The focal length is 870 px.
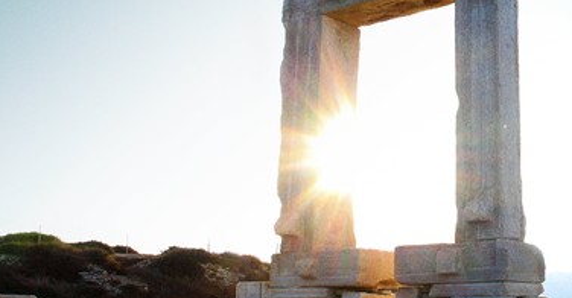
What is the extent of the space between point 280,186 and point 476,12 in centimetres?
401

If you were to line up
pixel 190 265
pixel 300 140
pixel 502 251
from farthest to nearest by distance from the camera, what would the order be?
pixel 190 265 > pixel 300 140 > pixel 502 251

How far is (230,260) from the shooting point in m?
23.1

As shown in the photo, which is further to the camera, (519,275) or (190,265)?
(190,265)

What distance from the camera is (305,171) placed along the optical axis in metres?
13.3

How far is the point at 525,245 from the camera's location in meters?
10.8

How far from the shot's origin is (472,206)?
1085 centimetres

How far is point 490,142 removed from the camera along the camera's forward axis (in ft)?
36.0

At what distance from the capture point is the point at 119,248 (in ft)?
94.3

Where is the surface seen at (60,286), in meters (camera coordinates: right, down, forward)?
(-4.81, 2.93, 18.76)

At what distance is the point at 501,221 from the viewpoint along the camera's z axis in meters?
10.7

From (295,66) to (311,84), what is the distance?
18.3 inches

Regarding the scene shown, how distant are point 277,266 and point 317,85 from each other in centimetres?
281

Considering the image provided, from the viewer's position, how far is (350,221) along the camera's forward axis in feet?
43.4

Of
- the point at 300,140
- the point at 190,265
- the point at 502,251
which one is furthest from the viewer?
the point at 190,265

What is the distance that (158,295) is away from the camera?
1899cm

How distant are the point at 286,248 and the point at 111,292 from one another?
23.5ft

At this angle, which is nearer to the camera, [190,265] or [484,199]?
[484,199]

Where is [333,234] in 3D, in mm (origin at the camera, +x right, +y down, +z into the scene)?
(720, 1287, 13049)

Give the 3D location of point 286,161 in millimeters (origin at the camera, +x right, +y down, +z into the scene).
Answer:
(14, 198, 13431)

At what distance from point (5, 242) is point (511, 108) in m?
18.3

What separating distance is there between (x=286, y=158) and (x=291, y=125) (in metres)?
0.52

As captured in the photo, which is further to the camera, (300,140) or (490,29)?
(300,140)
